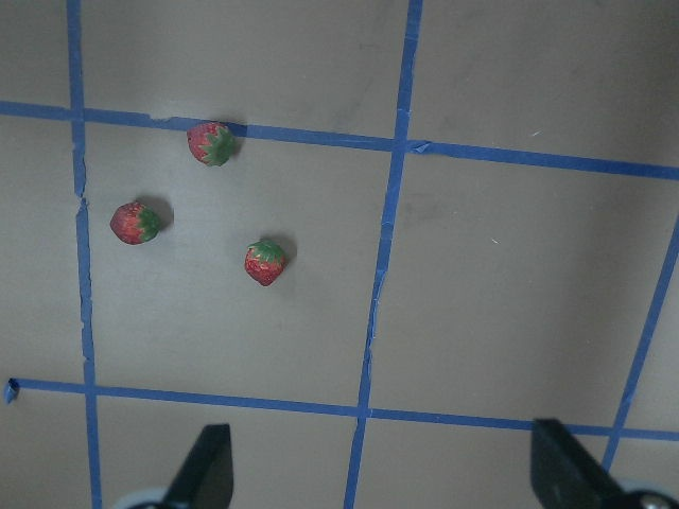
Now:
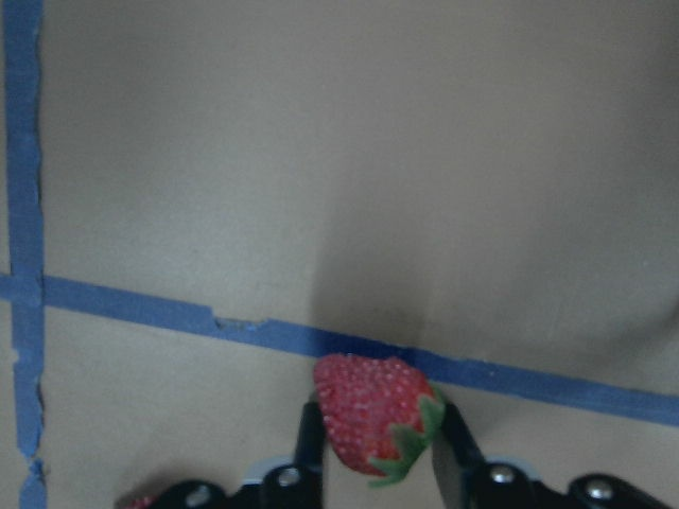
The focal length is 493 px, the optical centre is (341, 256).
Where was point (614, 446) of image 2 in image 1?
[317, 159]
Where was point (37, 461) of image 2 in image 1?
[83, 199]
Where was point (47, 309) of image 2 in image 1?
[85, 122]
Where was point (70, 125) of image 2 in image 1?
[91, 46]
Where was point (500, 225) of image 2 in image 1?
[249, 67]
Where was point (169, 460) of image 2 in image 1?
[139, 189]
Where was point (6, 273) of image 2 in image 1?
[69, 108]
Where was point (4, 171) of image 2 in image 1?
[68, 66]
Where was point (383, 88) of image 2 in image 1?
[198, 21]
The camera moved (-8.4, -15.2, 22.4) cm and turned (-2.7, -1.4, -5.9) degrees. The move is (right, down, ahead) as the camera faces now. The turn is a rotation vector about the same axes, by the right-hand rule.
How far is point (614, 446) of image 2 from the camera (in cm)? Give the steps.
Match in image 1: (317, 159)
Lens distortion: small
With the camera's turn undone = (317, 159) rotated by (2.7, 1.4, 5.9) degrees = (340, 133)
Disparity in y = 133 - 446 = -313 px
Pixels from centre = 133 - 256 = -123 px
Depth = (focal length * move down - pixels from centre * move ahead) / disparity = (493 * (-15.2) - (-123) * 22.4) / (-313) = (-7493.6 - (-2755.2)) / (-313) = -4738.4 / (-313) = 15.1 cm
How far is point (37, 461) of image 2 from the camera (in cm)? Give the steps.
Match in image 1: (83, 199)
Lens distortion: small
With the camera's turn undone = (83, 199) rotated by (2.7, 1.4, 5.9) degrees = (105, 151)
Disparity in y = 151 - 461 = -310 px
Pixels from centre = 151 - 256 = -105 px
Depth = (focal length * move down - pixels from centre * move ahead) / disparity = (493 * (-15.2) - (-105) * 22.4) / (-310) = (-7493.6 - (-2352)) / (-310) = -5141.6 / (-310) = 16.6 cm
